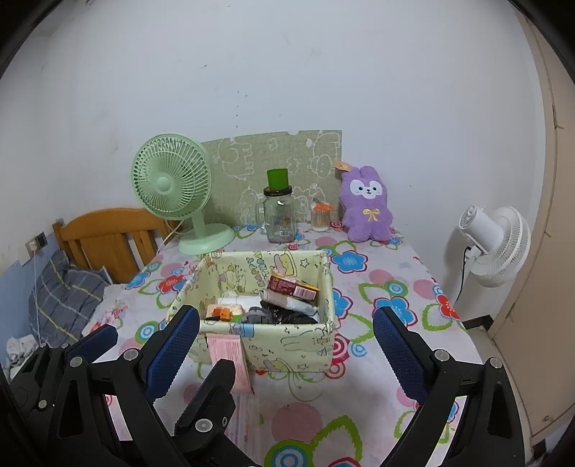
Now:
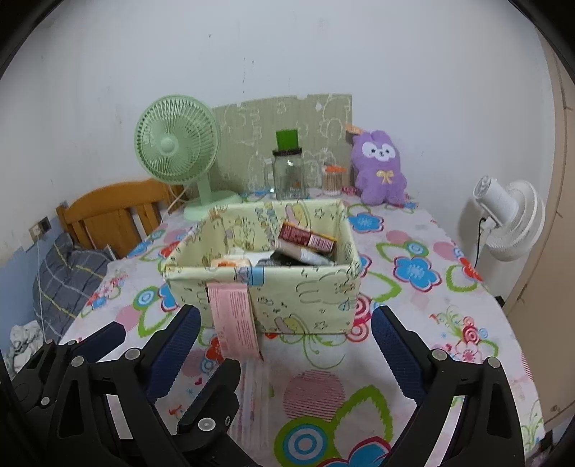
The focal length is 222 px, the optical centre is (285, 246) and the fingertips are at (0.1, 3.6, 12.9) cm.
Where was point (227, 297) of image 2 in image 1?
[223, 345]
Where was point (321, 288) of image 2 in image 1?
[301, 341]
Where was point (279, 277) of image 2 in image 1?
[266, 332]
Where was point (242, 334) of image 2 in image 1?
[236, 374]
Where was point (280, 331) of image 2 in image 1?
[268, 369]
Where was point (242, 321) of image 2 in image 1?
[236, 364]
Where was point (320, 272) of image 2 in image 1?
[300, 329]
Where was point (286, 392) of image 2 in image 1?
[273, 420]
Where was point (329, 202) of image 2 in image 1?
[314, 252]
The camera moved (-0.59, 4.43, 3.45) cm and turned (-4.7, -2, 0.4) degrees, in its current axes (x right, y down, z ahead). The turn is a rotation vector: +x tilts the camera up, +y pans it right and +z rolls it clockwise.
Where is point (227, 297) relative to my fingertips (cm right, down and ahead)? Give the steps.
Same point in image 1: (223, 345)
Lens distortion: too large to triangulate
Estimated depth ~ 19.6 cm
Right of the camera ~ -5.4 cm
Down from the camera ~ 4.8 cm
Offset = (right, down, depth) - fingertips = (-5.4, 4.8, 19.6) - (0.1, 3.6, 12.9) = (-5.5, 1.2, 6.7) cm
Would closing now pinch that exact spot? no
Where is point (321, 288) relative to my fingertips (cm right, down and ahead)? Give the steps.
Same point in image 1: (301, 341)
Lens distortion: too large to triangulate
Estimated depth ~ 18.9 cm
Right of the camera = (x - centre x) * depth / focal length = (321 - 285) * 18.9 / 222 = 3.1 cm
Down from the camera = (y - centre y) * depth / focal length = (288 - 246) * 18.9 / 222 = 3.6 cm
Offset = (right, down, depth) - fingertips = (3.1, 3.6, 18.9) - (0.1, 3.6, 12.9) = (3.0, 0.0, 6.0) cm
Would closing now pinch that exact spot? no
